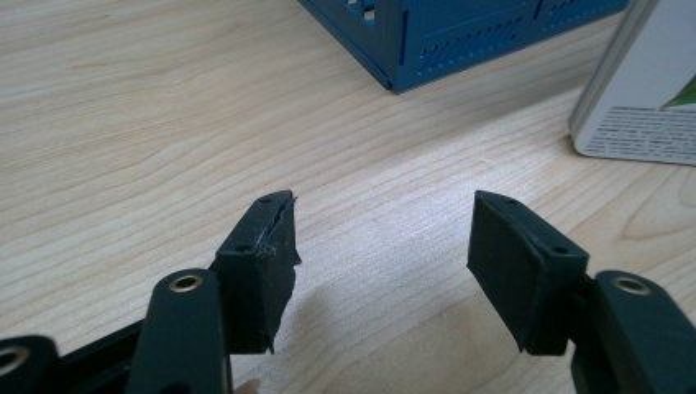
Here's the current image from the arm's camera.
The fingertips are 0.02 metres off the table.
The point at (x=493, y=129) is 0.00 metres above the table.
